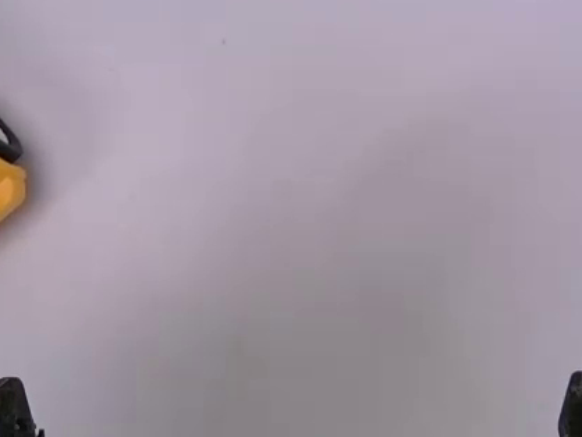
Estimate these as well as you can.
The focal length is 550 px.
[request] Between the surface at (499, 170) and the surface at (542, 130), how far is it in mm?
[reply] 21 mm.
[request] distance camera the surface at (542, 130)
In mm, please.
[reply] 182 mm.
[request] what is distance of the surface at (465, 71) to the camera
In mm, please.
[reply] 180 mm.
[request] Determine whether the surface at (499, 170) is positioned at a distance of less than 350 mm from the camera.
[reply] Yes.
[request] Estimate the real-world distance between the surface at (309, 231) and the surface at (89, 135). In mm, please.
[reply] 75 mm.
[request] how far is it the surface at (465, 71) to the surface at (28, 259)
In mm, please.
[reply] 153 mm.
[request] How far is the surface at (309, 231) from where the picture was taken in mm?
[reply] 176 mm.
